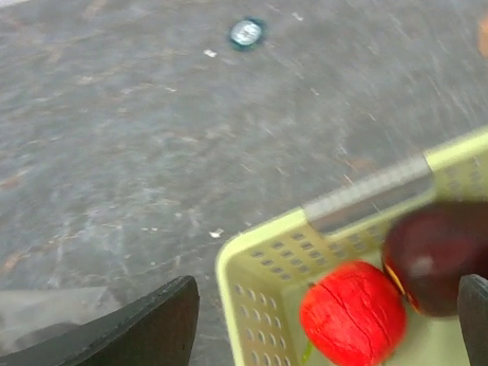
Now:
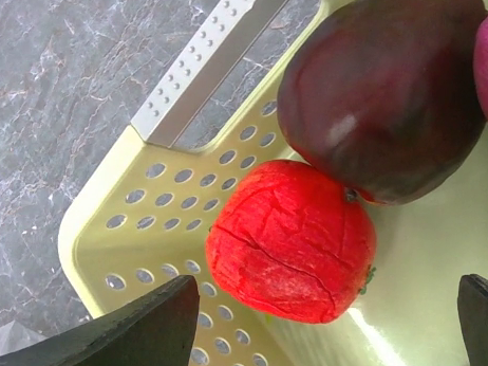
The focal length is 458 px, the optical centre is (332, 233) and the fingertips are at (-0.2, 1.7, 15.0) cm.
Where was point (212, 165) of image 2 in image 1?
[324, 248]
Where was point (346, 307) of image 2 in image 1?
out of view
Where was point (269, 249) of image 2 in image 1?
[350, 310]
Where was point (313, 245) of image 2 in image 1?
[375, 319]
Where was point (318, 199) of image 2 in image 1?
[386, 295]
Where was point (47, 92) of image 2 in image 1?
[212, 148]
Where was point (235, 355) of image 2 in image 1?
out of view
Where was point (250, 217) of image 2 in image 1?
[346, 288]
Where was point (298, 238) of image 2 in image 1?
[369, 311]
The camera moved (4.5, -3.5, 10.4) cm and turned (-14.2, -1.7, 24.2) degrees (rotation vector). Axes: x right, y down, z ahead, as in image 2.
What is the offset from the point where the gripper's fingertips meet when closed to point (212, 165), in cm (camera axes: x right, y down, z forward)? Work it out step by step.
Same point in image 1: (324, 248)
Lens distortion: small
Without the rotation = (324, 248) rotated by (14.2, 1.7, -24.2) degrees = (320, 136)
Disparity in x = 320 - 212 = 108 px
Pixels from centre = 320 - 332 = -12 px
Depth = (focal length × move right - pixels from centre × move ahead) / disparity = (458 × 4.5 - (-12) × 10.4) / 108 = (2061 - (-124.8)) / 108 = 2185.8 / 108 = 20.2 cm
Right of the camera = (x - centre x) × depth / focal length = (212 - 332) × 20.2 / 458 = -5.3 cm
Down from the camera = (y - centre y) × depth / focal length = (165 - 233) × 20.2 / 458 = -3.0 cm
Offset = (right, down, depth) - fingertips = (-5.3, -3.0, 20.2) - (-0.2, 1.7, 15.0) = (-5.1, -4.7, 5.2) cm
Between the fingers? no
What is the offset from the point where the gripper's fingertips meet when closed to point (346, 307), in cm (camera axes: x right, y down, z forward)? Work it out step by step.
Same point in image 1: out of view, so can't triangulate
Depth by eye ≈ 18.2 cm
Right of the camera = (x - centre x) × depth / focal length = (346 - 332) × 18.2 / 458 = 0.6 cm
Down from the camera = (y - centre y) × depth / focal length = (307 - 233) × 18.2 / 458 = 2.9 cm
Offset = (right, down, depth) - fingertips = (0.6, 2.9, 18.2) - (-0.2, 1.7, 15.0) = (0.8, 1.2, 3.2) cm
Between the fingers? no
